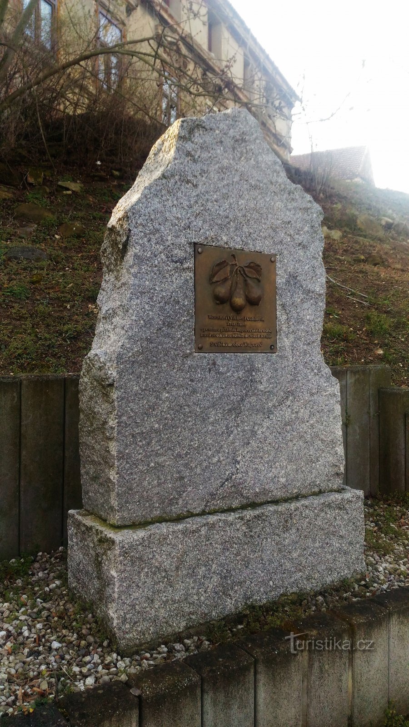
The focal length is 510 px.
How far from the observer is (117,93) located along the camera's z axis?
6602 mm

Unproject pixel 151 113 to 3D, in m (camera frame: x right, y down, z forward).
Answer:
(-0.76, -3.58, 7.27)

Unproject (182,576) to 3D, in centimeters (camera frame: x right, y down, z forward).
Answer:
(-9, 90, 214)

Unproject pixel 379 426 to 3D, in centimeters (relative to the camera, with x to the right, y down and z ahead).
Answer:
(141, 51, 409)

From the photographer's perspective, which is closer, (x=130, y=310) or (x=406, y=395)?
(x=130, y=310)

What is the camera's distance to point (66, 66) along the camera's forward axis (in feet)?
18.8

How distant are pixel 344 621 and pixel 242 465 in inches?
30.4

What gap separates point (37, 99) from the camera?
20.4ft

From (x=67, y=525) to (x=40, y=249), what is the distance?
10.6 feet

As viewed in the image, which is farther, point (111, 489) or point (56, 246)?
point (56, 246)

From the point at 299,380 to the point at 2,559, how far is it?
6.01 ft

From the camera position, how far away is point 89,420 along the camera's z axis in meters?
2.26

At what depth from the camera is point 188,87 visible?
6230mm

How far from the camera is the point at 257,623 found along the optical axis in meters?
2.21

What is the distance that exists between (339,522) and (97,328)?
155 centimetres

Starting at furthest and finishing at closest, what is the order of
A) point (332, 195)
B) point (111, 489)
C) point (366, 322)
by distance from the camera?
point (332, 195) > point (366, 322) > point (111, 489)

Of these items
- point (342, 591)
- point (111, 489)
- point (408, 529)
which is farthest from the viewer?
point (408, 529)

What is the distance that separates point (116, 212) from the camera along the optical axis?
90.4 inches

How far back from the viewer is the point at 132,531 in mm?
2041

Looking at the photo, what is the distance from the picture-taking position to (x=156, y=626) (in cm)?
207

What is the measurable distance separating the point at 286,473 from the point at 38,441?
1348 mm

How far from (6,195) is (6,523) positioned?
4.49 m
